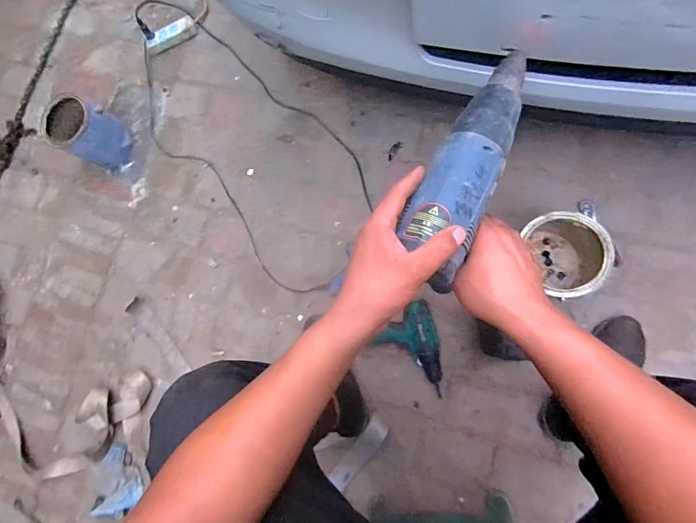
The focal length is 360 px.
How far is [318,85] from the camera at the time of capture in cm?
95.1

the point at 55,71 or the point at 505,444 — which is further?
the point at 55,71

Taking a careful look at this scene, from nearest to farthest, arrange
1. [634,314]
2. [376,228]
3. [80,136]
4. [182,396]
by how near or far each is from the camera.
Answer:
[376,228]
[182,396]
[634,314]
[80,136]

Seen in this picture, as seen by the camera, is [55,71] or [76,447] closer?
[76,447]

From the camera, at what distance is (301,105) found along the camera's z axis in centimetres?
96.0

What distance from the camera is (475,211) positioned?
1.152ft

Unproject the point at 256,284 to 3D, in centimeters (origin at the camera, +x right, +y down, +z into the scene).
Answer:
(-23.9, 6.0, 94.5)

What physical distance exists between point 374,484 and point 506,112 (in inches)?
31.84

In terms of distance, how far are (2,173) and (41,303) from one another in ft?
1.436

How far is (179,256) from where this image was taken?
1.030 m

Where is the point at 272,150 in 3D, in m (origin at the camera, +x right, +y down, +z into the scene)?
(-0.202, -0.296, 0.972)

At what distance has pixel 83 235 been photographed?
1.076 meters

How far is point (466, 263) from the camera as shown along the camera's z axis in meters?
0.361

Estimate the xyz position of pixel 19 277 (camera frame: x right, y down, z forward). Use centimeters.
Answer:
(-101.4, 4.9, 112.1)

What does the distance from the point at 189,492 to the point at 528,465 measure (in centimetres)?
71.0

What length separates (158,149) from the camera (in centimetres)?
107.4

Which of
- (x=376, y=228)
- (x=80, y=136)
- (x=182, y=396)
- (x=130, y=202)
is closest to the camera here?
(x=376, y=228)

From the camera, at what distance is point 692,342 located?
0.716m

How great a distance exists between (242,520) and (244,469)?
0.145ft

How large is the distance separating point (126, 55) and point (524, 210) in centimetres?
123.9

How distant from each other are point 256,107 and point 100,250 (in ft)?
2.026

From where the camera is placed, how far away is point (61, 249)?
1.086 metres

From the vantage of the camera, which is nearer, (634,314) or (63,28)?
(634,314)
